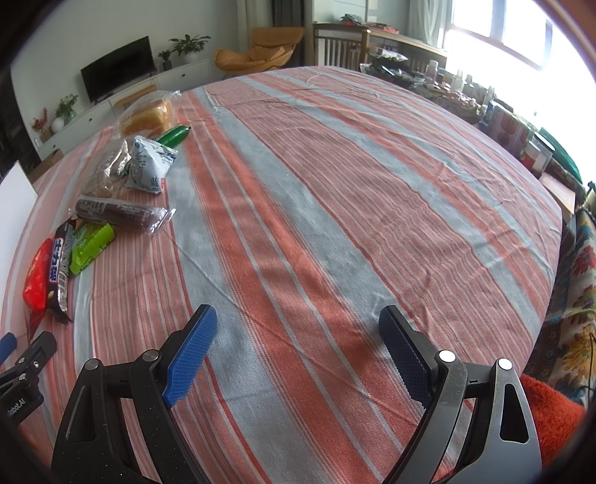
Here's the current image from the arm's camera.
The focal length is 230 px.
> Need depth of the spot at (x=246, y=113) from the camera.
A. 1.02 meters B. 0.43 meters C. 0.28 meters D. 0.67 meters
C.
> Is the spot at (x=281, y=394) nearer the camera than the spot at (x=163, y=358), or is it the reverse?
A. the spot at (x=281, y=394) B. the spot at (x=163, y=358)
B.
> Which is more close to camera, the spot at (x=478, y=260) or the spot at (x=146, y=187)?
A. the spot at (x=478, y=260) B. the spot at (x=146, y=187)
A.
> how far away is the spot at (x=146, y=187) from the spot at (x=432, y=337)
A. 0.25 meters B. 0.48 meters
A.
